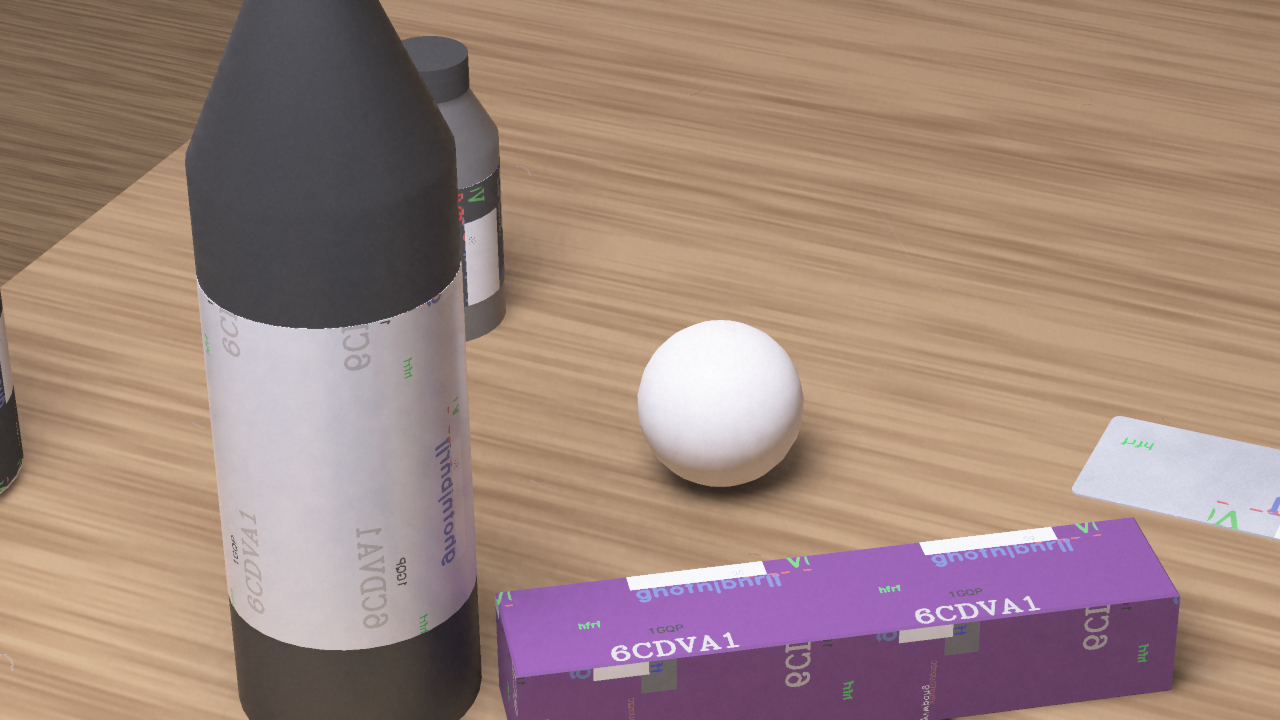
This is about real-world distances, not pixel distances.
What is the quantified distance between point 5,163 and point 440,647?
71.29 inches

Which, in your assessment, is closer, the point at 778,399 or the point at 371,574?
the point at 371,574

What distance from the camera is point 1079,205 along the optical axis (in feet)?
3.971

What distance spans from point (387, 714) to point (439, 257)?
149 mm

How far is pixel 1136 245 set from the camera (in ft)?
3.876

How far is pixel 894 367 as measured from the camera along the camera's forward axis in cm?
110.5

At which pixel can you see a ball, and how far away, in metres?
(720, 403), 1.002 metres

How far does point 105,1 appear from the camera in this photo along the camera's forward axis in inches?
115.09

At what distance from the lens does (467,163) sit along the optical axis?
3.571 feet

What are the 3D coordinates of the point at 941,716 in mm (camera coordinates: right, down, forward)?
(92, 109, 924)

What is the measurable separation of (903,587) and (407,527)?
0.511 feet

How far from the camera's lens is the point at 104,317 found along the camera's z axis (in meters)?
1.143

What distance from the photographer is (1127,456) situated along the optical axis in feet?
3.445

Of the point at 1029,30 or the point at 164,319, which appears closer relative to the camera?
the point at 164,319

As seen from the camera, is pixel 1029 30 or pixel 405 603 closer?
pixel 405 603

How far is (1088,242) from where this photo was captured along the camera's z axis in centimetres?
118.4

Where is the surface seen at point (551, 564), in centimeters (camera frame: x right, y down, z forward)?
(-2.9, 6.8, 100.0)

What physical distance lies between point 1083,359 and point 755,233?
153 millimetres
